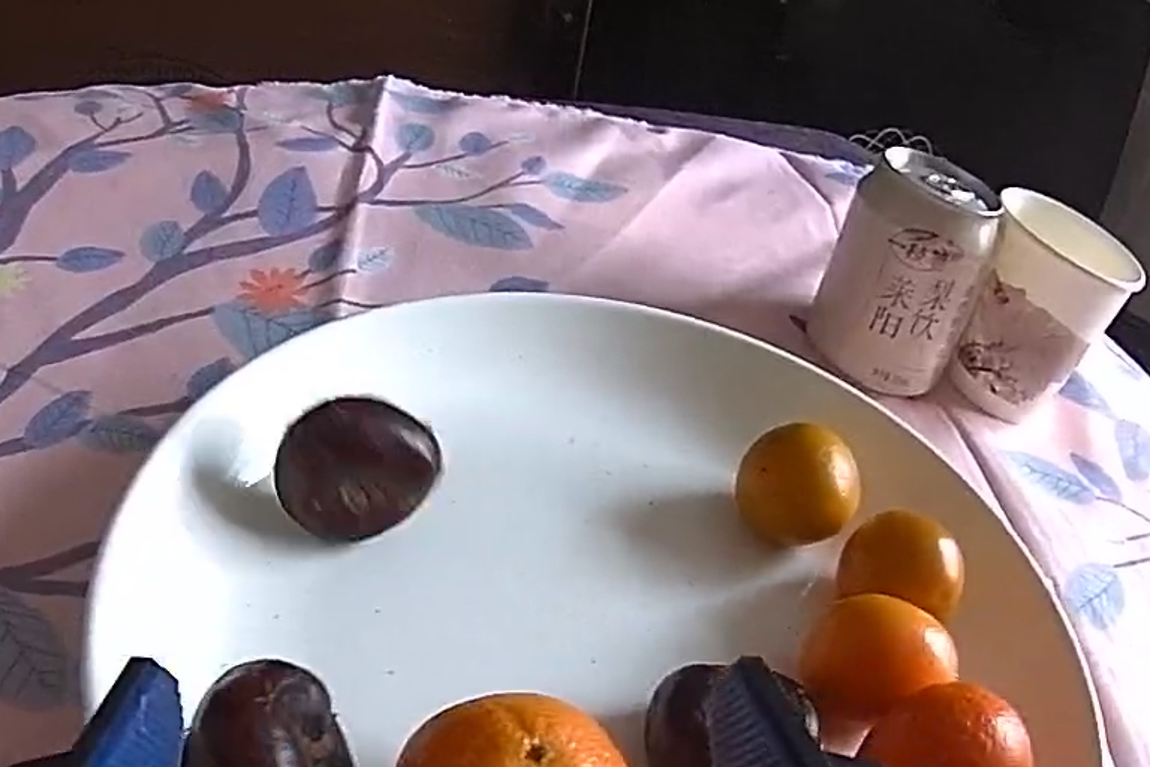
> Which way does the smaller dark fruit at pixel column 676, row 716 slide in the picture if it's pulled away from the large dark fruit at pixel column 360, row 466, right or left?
right
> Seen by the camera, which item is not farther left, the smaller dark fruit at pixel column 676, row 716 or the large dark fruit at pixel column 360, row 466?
the smaller dark fruit
